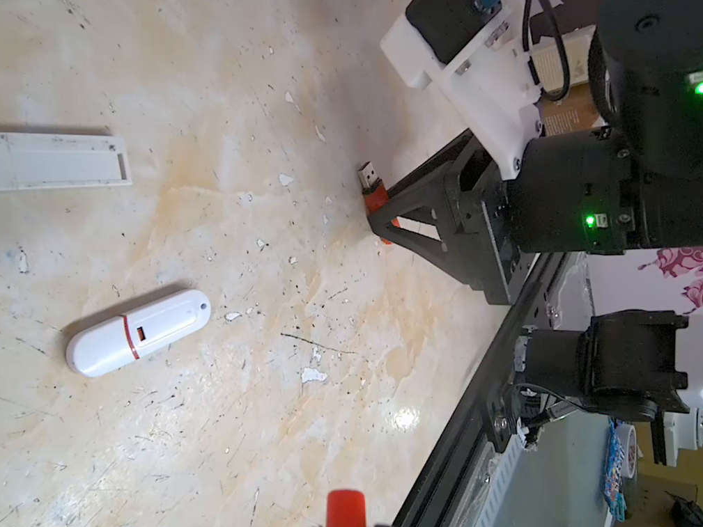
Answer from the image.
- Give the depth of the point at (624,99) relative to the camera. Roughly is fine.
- Around 183 millimeters
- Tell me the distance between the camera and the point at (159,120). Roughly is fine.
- Around 201 millimeters
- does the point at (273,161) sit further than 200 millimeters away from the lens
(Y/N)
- Y
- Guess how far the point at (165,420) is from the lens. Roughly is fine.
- Around 195 millimeters
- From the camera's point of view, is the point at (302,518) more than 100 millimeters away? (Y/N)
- Y
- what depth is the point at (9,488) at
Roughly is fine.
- Around 150 millimeters
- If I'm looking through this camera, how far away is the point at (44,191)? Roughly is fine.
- Around 164 millimeters
